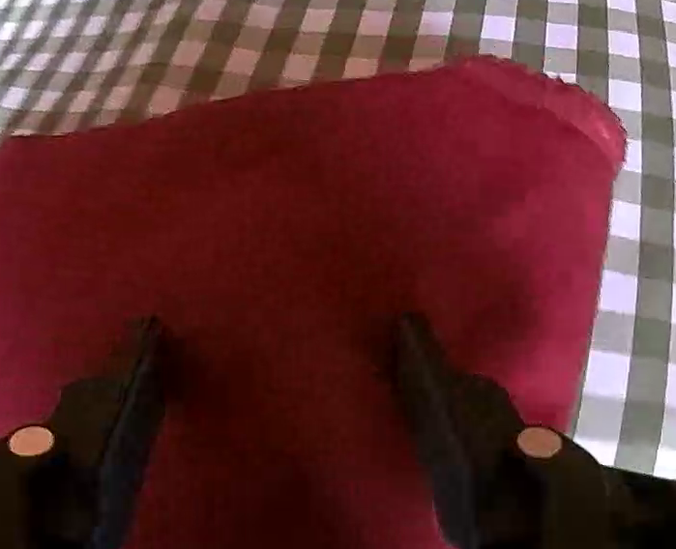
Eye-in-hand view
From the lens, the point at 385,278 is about 0.136m away.
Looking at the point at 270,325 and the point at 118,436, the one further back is the point at 270,325.
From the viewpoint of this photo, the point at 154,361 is 0.107m away.
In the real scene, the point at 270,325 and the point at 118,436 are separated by 0.054m, point to point.
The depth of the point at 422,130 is 0.156m.
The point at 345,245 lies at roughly 0.141m from the camera.
